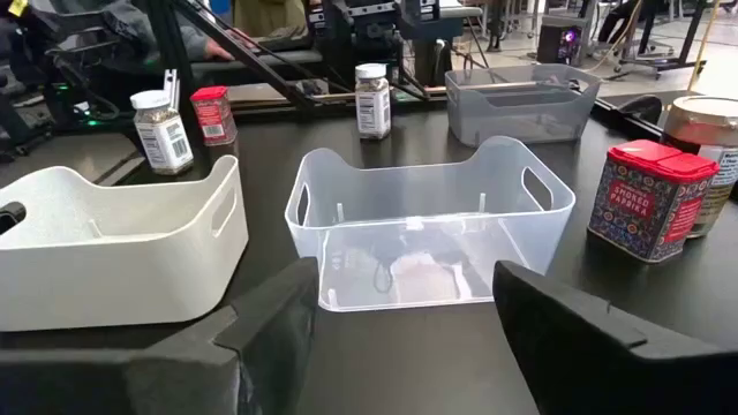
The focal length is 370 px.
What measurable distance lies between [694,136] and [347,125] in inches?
19.53

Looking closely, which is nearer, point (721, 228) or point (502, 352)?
point (502, 352)

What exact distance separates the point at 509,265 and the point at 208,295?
0.812 feet

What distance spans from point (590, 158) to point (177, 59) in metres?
0.689

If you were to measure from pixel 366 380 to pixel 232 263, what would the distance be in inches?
6.54

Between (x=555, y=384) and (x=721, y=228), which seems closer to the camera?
(x=555, y=384)

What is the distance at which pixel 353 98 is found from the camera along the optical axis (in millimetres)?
754

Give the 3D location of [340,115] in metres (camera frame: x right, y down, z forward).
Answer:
(-0.058, -0.183, 0.732)

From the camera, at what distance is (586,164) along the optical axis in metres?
0.481

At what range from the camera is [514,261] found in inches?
9.92

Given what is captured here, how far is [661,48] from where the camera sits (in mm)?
3749

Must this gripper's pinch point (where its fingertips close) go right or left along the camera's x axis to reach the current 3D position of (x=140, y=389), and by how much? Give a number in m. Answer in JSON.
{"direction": "left", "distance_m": 0.034}

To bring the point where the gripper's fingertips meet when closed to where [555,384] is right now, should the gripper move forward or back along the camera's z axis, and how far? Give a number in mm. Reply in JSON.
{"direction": "back", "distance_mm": 32}

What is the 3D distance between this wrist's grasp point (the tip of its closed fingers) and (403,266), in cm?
14.3

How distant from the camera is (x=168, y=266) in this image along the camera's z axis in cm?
24.5

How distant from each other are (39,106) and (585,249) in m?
0.928

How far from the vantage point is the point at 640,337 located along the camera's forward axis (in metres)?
0.062

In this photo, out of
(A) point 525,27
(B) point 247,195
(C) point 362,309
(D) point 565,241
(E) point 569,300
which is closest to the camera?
(E) point 569,300

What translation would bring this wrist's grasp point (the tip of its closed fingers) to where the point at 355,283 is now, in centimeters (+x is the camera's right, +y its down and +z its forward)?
(-2.1, 3.2, 15.0)

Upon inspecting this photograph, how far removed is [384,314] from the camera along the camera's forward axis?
0.266m

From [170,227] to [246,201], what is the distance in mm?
95

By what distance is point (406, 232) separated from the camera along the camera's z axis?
0.232 metres

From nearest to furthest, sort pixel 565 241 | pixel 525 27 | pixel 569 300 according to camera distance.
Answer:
pixel 569 300, pixel 565 241, pixel 525 27

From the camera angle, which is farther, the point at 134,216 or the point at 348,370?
the point at 134,216

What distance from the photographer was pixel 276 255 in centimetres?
33.8

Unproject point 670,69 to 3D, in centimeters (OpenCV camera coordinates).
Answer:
(276.4, -128.8, 340.7)

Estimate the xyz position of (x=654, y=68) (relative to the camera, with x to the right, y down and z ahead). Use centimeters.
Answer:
(262.7, -130.4, 342.1)
